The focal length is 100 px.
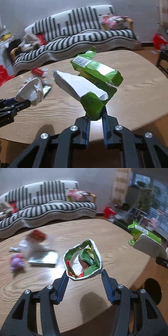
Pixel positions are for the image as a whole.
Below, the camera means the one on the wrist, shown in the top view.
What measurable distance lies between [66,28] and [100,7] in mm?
654

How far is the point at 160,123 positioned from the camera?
1.716 feet

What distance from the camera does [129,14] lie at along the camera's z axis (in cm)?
133.8

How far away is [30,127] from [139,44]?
203.3 cm

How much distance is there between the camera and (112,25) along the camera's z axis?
102.0 cm

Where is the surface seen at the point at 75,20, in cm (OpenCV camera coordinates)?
(-16.5, -101.1, 129.1)

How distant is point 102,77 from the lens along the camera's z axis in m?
0.12

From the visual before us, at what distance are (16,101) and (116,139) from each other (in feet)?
0.80

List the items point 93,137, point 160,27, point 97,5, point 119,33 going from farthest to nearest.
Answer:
point 160,27
point 97,5
point 119,33
point 93,137

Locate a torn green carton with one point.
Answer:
[95, 82]

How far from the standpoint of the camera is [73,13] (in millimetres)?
1247

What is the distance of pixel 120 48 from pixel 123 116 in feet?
3.18

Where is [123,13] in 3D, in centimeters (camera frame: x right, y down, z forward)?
(69.7, -134.3, 133.7)

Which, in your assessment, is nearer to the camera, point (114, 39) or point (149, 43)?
point (114, 39)

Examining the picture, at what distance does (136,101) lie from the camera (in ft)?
0.85

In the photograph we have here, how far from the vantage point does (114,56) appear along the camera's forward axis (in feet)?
1.77

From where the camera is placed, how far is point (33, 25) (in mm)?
1305

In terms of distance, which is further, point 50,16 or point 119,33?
point 50,16
